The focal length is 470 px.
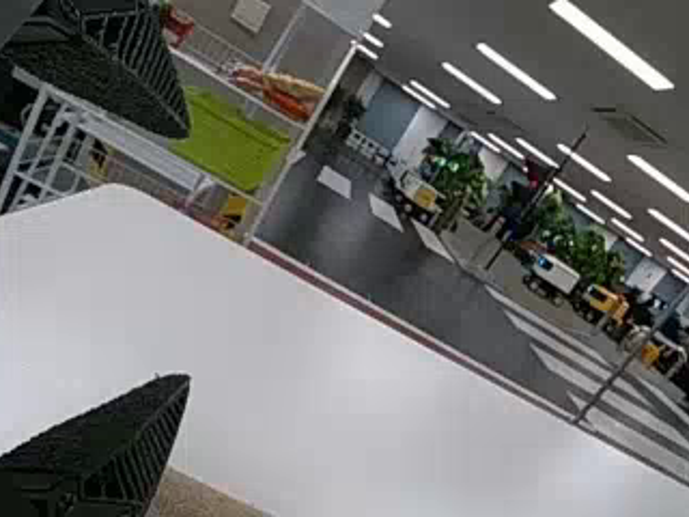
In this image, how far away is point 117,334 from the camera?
0.369 metres

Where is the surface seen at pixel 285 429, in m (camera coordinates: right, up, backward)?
(-0.047, -0.137, -0.377)

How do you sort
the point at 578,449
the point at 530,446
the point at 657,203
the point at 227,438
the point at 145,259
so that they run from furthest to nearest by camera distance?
the point at 657,203
the point at 578,449
the point at 530,446
the point at 145,259
the point at 227,438

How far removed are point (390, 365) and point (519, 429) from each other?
20.9 cm

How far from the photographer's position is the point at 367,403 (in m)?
0.476

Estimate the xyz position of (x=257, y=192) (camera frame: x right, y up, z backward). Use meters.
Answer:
(-0.277, 0.212, -1.521)

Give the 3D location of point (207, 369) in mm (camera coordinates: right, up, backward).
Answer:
(-111, -91, -389)

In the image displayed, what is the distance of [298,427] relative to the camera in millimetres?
387

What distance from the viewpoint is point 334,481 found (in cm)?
35.4

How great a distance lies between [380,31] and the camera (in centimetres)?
634.4

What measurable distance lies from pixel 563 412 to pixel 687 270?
13.697ft

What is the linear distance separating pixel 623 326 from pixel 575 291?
85.0 cm

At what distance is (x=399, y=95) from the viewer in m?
6.607

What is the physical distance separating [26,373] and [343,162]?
266.76 inches

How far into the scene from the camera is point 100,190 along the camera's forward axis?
57.0 centimetres

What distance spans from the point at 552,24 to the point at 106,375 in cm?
479.3

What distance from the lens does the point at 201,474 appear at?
297 millimetres

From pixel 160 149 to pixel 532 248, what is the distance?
18.959 ft

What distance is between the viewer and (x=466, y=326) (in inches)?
163.68

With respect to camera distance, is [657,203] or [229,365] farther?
[657,203]

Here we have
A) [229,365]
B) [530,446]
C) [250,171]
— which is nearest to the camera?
[229,365]

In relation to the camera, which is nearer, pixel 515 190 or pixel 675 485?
pixel 675 485

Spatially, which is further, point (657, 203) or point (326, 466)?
point (657, 203)
